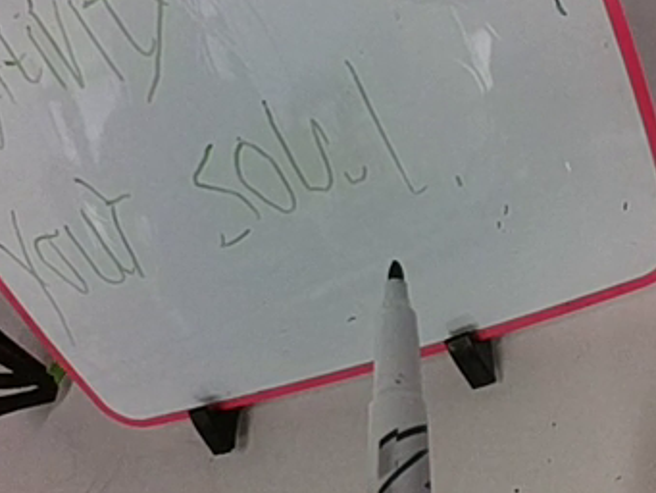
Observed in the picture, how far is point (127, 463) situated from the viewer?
420 millimetres

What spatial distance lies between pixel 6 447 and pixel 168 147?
37.0 centimetres

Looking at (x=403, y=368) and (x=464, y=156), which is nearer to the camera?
(x=403, y=368)

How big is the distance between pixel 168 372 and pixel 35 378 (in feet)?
0.57

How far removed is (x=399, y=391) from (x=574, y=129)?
0.17 meters

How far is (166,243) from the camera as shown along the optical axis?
0.30 meters

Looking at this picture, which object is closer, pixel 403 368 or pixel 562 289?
pixel 403 368

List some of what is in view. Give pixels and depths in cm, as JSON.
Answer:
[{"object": "white marker", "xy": [401, 401], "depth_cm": 10.8}, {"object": "whiteboard", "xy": [533, 129], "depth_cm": 24.5}]

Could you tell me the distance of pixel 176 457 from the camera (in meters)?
0.40

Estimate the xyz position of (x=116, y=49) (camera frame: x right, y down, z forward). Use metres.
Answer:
(-0.085, -0.077, 0.247)

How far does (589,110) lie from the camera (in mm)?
237

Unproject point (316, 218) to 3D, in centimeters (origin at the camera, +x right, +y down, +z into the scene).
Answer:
(-0.5, -1.2, 28.3)

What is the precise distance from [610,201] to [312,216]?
127mm

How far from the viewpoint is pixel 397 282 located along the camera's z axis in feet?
0.44

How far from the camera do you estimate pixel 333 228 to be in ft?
0.94

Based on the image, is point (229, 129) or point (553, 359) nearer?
point (229, 129)

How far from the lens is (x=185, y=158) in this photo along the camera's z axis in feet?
0.90

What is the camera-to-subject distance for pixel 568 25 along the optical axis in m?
0.22
